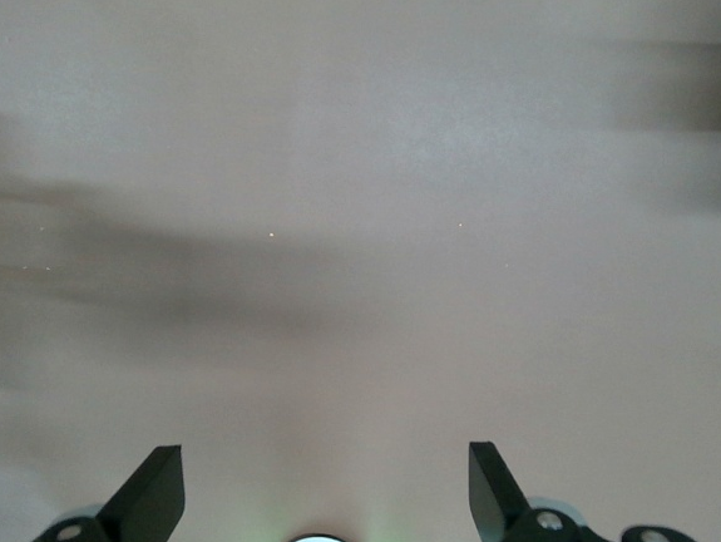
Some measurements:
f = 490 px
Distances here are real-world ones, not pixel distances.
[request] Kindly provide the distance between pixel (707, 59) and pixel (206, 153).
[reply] Estimated: 62.4 cm.
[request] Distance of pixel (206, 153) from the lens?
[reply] Around 62.4 cm.
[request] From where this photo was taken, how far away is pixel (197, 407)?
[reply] 69.4 cm.
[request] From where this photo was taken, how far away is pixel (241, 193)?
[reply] Close to 63.2 cm.
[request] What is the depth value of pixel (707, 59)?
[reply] That's 57.9 cm.
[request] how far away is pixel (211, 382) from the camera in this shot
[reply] 68.6 cm.
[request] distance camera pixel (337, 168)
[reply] Around 62.1 cm.
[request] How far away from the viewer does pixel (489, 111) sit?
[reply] 60.1 cm.
